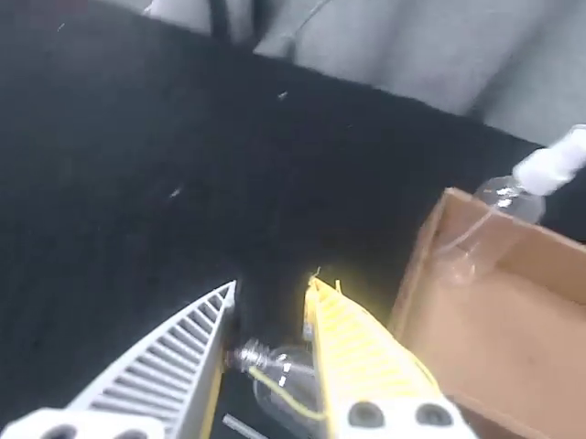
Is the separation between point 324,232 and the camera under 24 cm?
Nope
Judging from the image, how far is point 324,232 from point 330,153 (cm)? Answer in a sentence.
Between point 324,232 and point 330,153, the distance is 9.7 cm.
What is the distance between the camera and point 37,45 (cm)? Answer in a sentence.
The z-distance from the camera to point 37,45 is 45.3 cm.
